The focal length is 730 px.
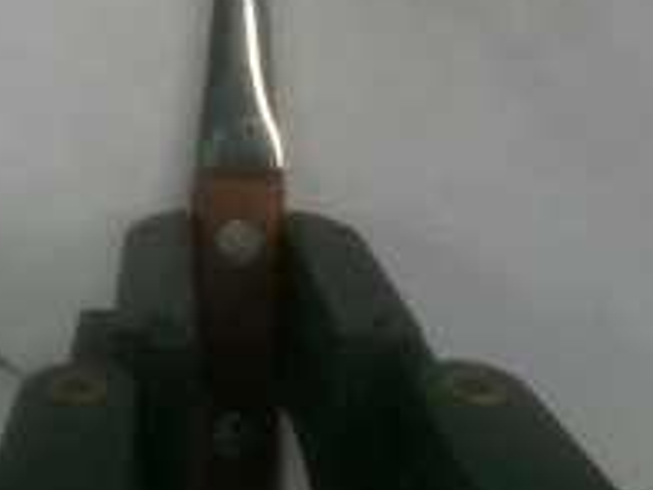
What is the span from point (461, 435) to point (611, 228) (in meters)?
0.07

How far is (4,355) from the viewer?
0.10 m

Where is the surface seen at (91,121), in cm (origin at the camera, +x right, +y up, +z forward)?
(-3.6, 1.9, 10.5)

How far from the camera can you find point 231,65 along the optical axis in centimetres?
9.8

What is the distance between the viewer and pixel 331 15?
112mm

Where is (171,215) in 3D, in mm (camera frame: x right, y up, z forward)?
(-22, 4, 102)

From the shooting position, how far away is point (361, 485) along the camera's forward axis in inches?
2.93

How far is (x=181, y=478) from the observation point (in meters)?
0.07

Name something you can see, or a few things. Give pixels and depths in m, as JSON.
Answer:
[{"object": "fork", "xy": [241, 71], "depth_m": 0.098}]

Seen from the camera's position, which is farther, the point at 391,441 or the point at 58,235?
the point at 58,235

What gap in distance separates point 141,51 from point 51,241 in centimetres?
3.2

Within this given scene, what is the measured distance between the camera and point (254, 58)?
101mm

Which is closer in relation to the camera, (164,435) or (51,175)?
(164,435)

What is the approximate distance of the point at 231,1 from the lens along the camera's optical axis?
10.1 cm

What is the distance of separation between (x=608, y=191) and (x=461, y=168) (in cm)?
2.3

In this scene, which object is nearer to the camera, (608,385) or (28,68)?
(28,68)

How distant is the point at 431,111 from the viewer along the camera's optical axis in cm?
11.6

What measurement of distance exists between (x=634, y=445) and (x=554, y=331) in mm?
22
